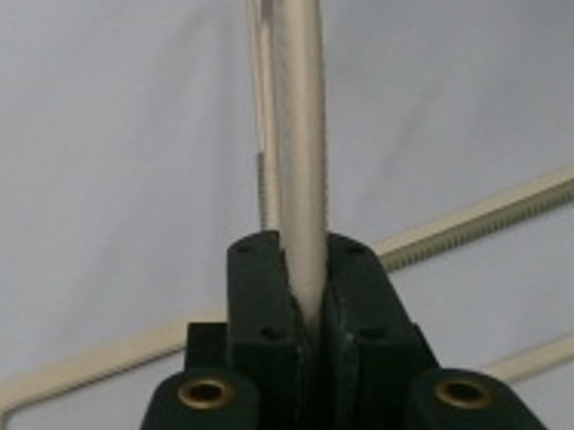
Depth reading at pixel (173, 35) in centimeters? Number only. 34.2
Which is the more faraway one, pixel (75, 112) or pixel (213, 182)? pixel (75, 112)
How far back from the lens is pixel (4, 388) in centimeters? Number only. 23.2
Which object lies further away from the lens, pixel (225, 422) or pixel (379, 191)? pixel (379, 191)
